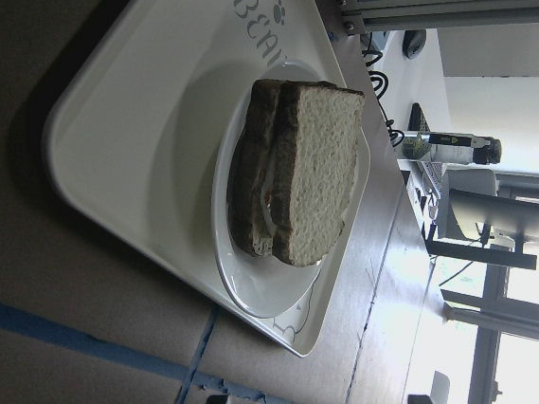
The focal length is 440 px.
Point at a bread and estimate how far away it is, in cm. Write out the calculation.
Location: (312, 133)
Endpoints: (278, 257), (313, 82)
Size in the image = √((313 - 278)² + (257 - 82)²) = 178 px
Actual size ≈ 13.2 cm
Distance from the camera = focal length · actual size / size in the image = 440 · 13.2 / 178 = 32.6 cm
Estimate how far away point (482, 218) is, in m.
1.18
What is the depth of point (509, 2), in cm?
40.6
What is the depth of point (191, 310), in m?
0.32
